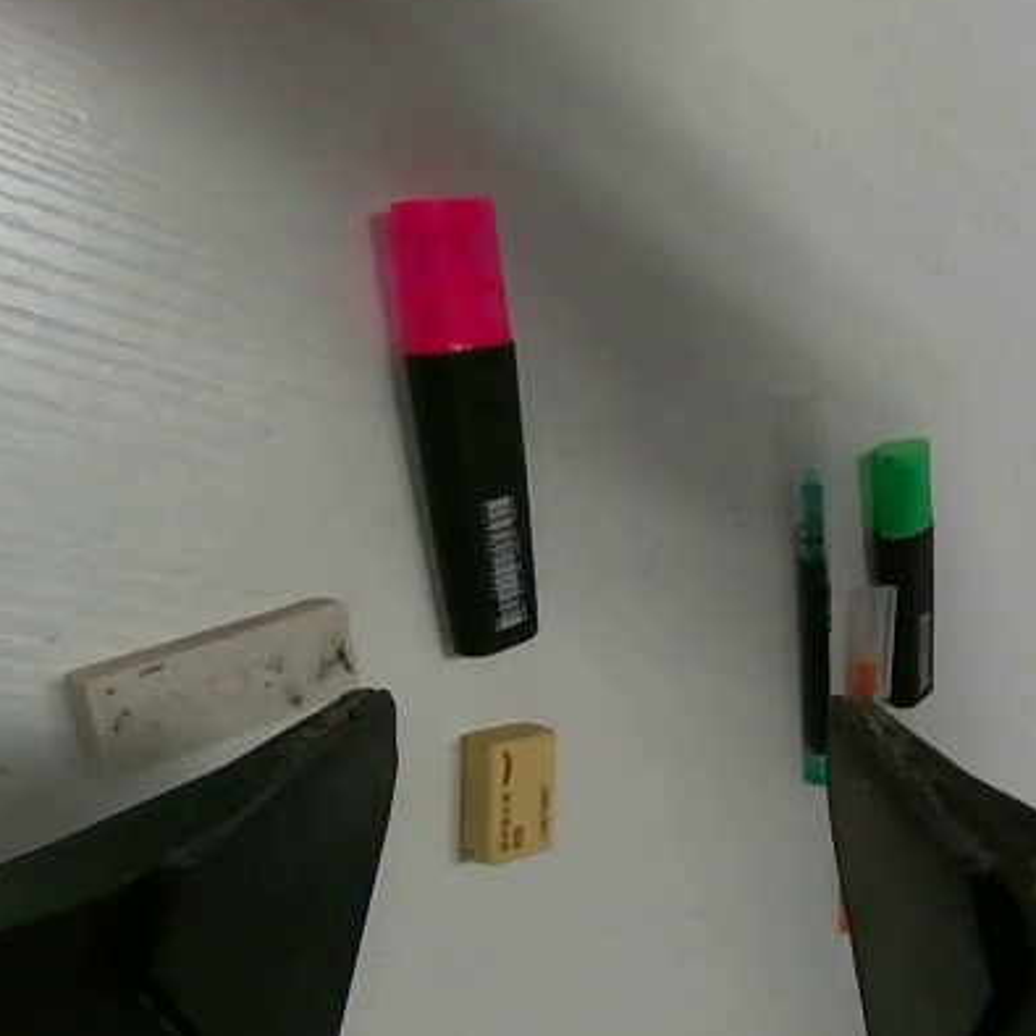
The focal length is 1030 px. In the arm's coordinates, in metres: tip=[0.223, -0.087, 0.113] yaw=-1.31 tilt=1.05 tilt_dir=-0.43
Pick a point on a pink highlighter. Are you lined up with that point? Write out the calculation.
Pink highlighter: at (439, 247)
Going straight down, the gripper lands at: (283, 635)
Error right in the picture ≈ 0.038 m
Error up in the picture ≈ 0.080 m
Picture right, in the arm's axes = (cos(yaw), sin(yaw)) = (cos(-1.31), sin(-1.31)) = (0.258, -0.966)
Picture up, in the arm's axes = (-sin(yaw), cos(yaw)) = (0.966, 0.258)
Move = error right · picture right + error up · picture up = 0.038 · (0.258, -0.966) + 0.080 · (0.966, 0.258) = (0.087, -0.016) m
Target = tip + move = (0.223, -0.087) + (0.087, -0.016) = (0.310, -0.103) m
Length of the move = √(0.087² + (-0.016)²) = 0.088 m
Lined up (within 0.02 m)? 0.088 ≥ 0.02, so no
